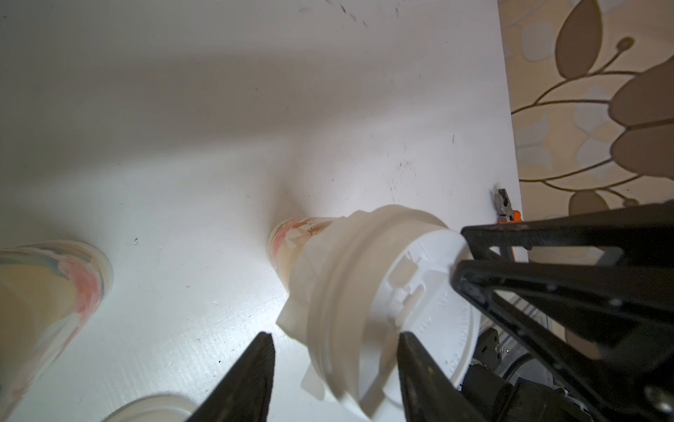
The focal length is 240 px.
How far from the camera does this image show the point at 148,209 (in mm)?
196

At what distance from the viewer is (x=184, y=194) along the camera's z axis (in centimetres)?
20.7

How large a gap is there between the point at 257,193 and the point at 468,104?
353 millimetres

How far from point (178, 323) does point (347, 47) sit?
31.9 centimetres

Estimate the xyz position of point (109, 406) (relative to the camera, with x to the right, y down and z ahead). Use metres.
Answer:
(-0.185, 0.148, 0.190)

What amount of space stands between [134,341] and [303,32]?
31.4cm

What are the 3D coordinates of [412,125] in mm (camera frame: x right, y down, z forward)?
(104, -111, 326)

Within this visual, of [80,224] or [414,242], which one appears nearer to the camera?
[414,242]

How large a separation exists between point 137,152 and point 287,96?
0.140 m

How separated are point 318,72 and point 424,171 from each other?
0.618 feet

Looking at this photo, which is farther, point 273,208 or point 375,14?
point 375,14

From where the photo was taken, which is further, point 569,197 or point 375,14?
point 569,197

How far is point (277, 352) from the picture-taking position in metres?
0.252

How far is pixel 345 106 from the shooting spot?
27.7 cm

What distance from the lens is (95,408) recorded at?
0.186 metres

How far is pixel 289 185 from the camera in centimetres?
25.0

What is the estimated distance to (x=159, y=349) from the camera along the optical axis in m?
0.204

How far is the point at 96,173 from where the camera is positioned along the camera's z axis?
180mm

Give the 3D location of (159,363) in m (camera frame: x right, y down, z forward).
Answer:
(-0.155, 0.124, 0.204)

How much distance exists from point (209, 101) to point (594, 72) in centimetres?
57.5

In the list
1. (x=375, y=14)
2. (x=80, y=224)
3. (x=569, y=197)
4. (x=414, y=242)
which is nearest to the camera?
(x=414, y=242)

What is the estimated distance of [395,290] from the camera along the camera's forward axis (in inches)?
3.46

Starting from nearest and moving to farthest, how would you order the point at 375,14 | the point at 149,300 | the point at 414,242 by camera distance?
1. the point at 414,242
2. the point at 149,300
3. the point at 375,14
